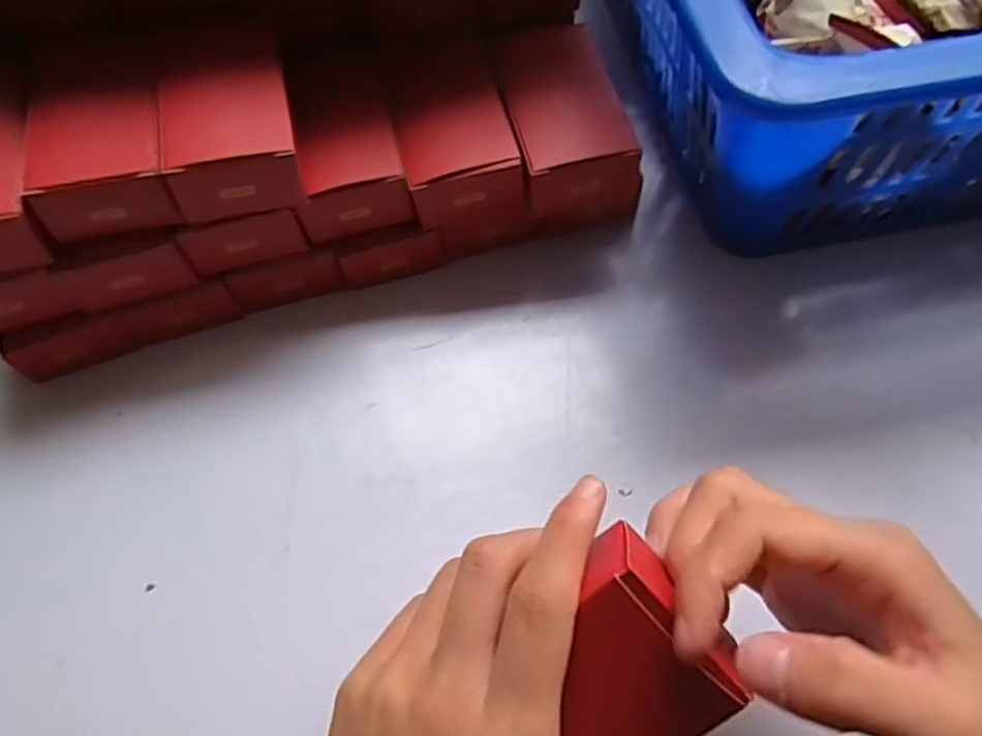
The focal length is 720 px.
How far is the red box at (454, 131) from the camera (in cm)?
34.3
